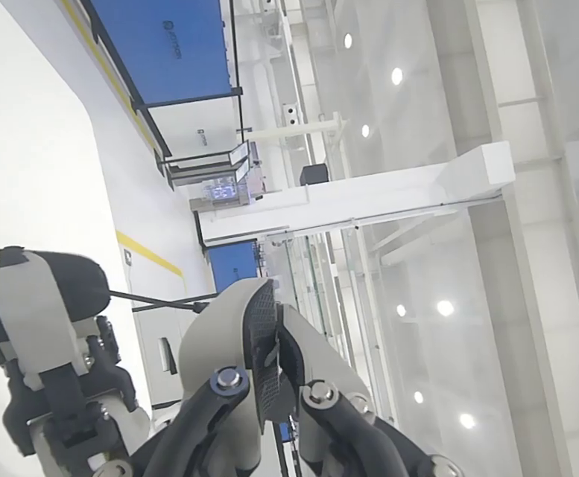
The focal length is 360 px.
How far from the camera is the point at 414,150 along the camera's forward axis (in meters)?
4.082

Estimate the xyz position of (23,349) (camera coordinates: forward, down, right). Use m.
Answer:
(0.125, 0.044, -0.107)

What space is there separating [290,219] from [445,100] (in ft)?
6.085

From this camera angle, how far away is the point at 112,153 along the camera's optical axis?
6.864 ft

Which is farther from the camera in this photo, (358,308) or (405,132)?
(358,308)

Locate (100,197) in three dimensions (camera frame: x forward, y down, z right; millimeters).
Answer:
(580, -67, -322)

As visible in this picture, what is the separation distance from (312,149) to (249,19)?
77.02 inches

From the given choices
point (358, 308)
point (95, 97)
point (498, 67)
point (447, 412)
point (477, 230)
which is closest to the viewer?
point (95, 97)

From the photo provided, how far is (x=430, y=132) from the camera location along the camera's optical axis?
3.814 m

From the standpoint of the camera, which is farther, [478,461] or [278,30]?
[278,30]

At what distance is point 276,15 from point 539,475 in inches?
256.11

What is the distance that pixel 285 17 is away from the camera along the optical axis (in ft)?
18.537

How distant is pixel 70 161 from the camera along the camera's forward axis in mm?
512

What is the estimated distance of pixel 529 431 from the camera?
2955 mm

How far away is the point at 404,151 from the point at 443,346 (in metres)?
2.357

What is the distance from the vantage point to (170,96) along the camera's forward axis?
108.15 inches

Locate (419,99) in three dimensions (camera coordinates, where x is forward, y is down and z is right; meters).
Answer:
(3.953, -1.421, 1.356)

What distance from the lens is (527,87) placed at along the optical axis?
296.6 centimetres

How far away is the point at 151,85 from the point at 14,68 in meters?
2.443

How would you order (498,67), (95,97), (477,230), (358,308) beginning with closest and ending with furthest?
(95,97)
(498,67)
(477,230)
(358,308)

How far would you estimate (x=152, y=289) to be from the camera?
225.8 cm

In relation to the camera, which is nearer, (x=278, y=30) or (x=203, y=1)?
(x=203, y=1)

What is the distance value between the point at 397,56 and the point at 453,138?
4.257 ft
